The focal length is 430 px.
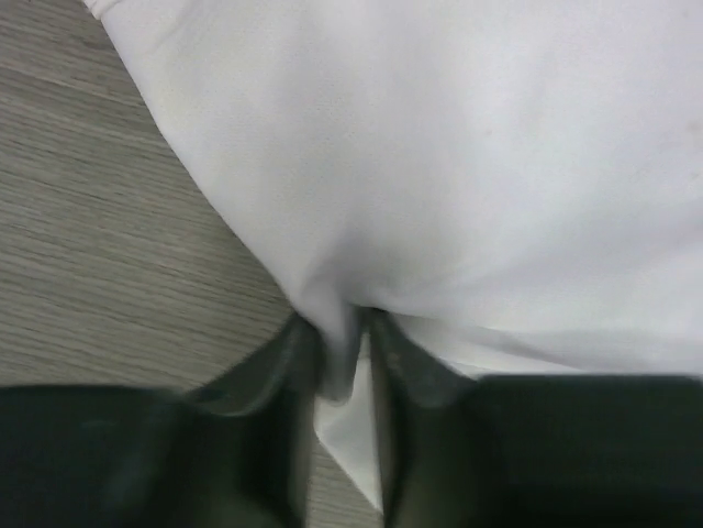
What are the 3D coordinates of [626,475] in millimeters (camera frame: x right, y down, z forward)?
(19, 15, 30)

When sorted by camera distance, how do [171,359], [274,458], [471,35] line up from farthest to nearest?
[171,359], [471,35], [274,458]

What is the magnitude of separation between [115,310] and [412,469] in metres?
0.124

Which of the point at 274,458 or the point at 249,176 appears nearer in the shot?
the point at 274,458

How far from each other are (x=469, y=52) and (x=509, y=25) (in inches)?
0.57

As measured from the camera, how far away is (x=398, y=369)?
0.092 metres

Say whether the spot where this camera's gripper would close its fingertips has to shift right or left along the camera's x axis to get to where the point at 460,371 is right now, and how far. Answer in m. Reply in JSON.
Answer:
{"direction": "right", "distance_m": 0.042}

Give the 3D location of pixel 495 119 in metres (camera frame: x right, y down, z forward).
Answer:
(0.046, -0.047, 0.137)

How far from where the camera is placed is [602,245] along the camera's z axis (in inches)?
5.68

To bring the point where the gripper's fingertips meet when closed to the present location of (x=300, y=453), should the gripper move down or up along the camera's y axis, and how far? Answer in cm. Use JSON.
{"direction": "down", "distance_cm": 3.3}

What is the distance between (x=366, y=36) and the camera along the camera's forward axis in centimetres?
13.1

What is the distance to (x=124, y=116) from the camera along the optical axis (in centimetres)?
13.8

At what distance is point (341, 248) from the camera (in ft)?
0.474

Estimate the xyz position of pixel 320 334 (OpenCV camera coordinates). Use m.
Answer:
(-0.010, 0.022, 0.140)

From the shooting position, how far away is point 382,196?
0.142 metres

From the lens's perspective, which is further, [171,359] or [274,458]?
[171,359]

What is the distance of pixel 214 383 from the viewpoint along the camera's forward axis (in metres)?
0.083

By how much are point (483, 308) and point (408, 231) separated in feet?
0.121

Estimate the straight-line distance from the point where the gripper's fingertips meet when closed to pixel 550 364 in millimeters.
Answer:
76

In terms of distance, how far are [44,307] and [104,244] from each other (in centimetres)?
3.3

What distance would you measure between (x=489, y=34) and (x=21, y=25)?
14.5cm

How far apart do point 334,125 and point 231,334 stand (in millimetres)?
80

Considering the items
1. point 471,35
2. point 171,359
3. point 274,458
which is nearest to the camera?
point 274,458

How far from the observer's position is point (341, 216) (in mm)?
143

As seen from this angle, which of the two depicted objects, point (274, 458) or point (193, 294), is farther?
point (193, 294)

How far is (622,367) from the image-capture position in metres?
0.153

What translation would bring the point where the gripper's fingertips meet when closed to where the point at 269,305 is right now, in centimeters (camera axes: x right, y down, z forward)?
(-2.6, -0.5, 0.2)
